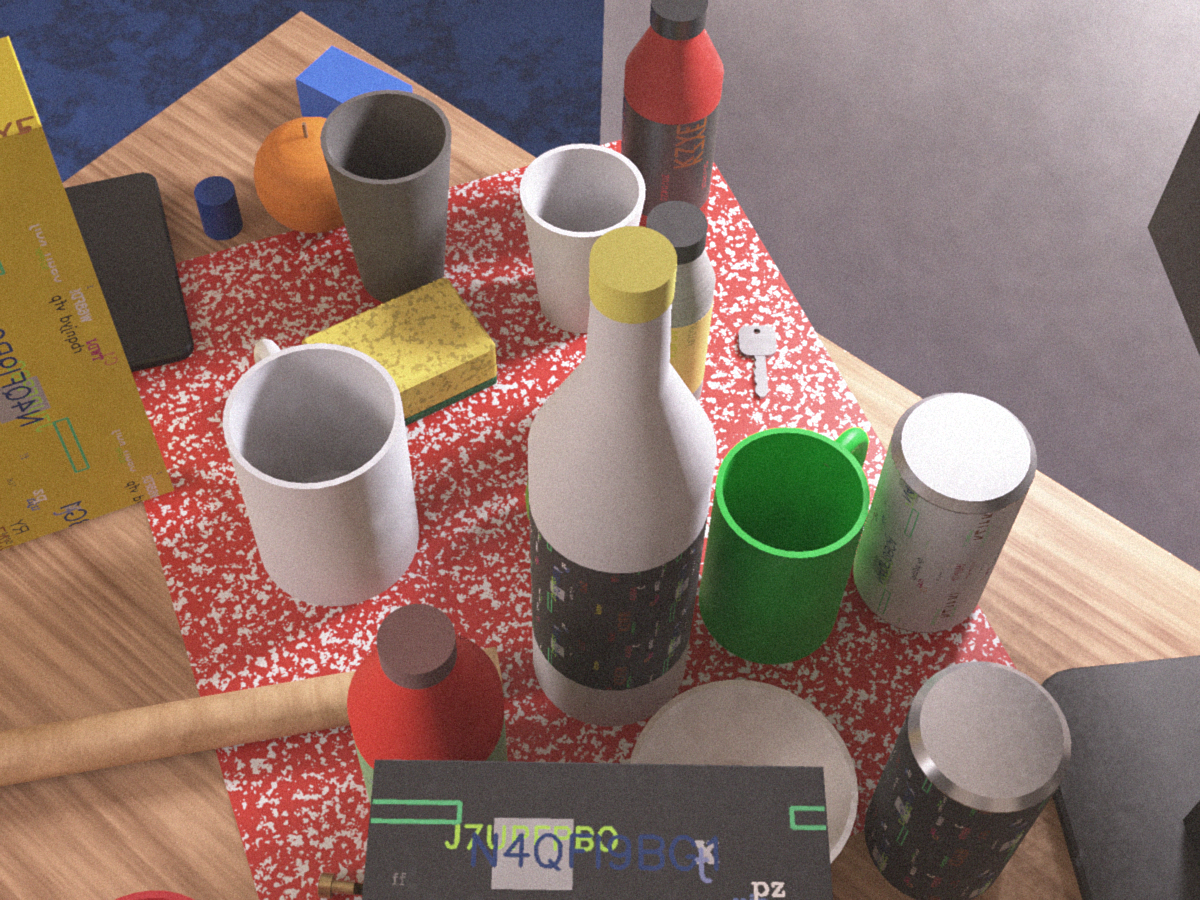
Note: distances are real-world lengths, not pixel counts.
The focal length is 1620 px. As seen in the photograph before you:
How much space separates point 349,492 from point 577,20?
140.0 centimetres

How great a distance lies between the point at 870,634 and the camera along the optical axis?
2.677ft

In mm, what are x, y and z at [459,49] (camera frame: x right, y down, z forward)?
(-172, -490, 1987)

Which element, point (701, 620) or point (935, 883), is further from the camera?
point (701, 620)

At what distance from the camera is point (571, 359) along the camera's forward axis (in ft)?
2.979

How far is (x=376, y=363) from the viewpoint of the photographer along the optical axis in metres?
0.767

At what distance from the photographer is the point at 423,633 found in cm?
61.8

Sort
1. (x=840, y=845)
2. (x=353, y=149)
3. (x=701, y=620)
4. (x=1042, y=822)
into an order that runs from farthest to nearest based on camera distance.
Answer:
(x=353, y=149) → (x=701, y=620) → (x=1042, y=822) → (x=840, y=845)

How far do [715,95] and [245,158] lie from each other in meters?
0.298

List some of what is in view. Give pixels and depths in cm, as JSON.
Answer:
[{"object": "mug", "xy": [318, 440], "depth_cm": 83.3}, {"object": "cylinder", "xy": [218, 208], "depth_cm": 92.9}]

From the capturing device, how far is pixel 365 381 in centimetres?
78.3

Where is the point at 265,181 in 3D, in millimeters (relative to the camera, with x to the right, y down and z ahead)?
(-189, -152, 916)

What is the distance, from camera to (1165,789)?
2.502 feet

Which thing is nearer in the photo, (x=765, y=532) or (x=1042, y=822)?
(x=1042, y=822)

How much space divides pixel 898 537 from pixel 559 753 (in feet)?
0.626

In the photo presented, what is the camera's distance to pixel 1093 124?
113.6cm

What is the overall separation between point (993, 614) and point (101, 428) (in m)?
0.453

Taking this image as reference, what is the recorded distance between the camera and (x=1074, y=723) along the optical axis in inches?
30.72
